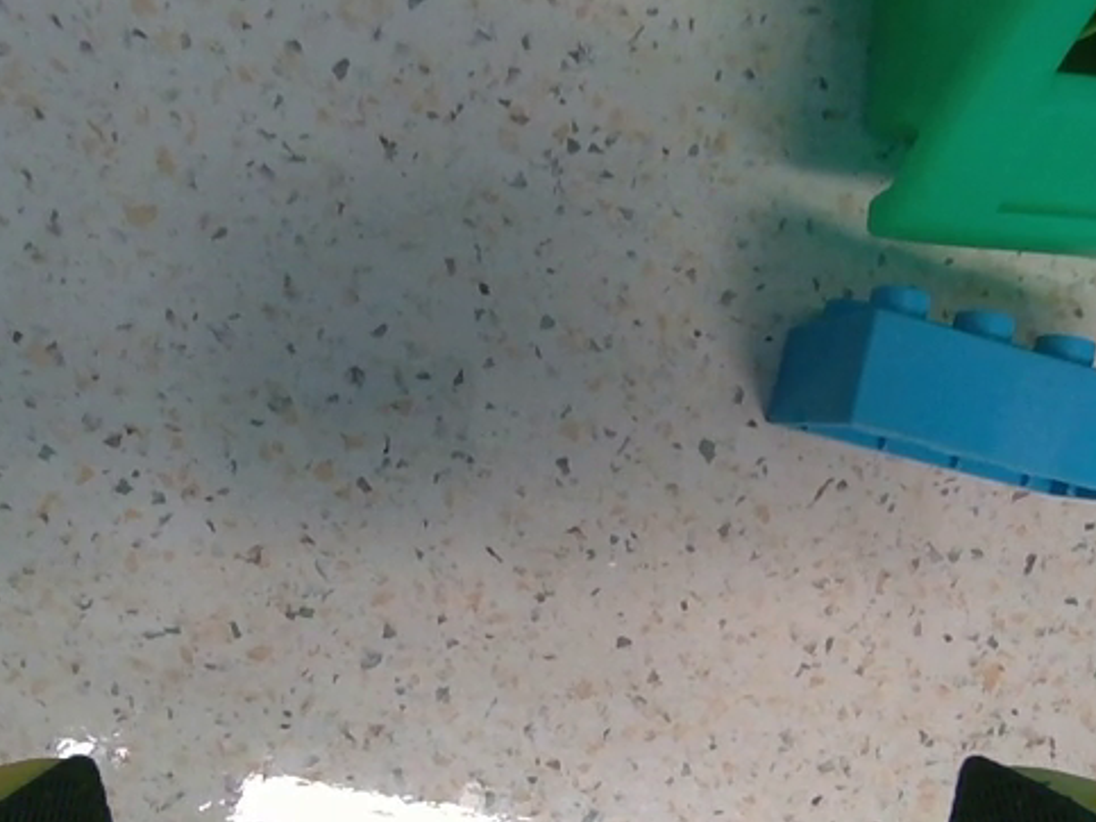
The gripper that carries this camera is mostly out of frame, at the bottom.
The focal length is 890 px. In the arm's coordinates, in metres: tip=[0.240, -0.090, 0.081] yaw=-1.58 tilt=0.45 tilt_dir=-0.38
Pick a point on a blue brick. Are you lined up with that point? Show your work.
Blue brick: pixel (954, 396)
Going straight down, the gripper lands at: (464, 647)
Gap right in the image ≈ 0.076 m
Gap up in the image ≈ 0.046 m
Image right, in the arm's axes = (cos(yaw), sin(yaw)) = (cos(-1.58), sin(-1.58)) = (-0.009, -1.000)
Image up, in the arm's axes = (-sin(yaw), cos(yaw)) = (1.000, -0.009)
Move = gap right × image right + gap up × image up = 0.076 × (-0.009, -1.000) + 0.046 × (1.000, -0.009) = (0.045, -0.076) m
Target = tip + move = (0.240, -0.090) + (0.045, -0.076) = (0.285, -0.166) m
Distance to move = √(0.045² + (-0.076)²) = 0.088 m
Lined up (within 0.02 m)? 0.088 ≥ 0.02, so no
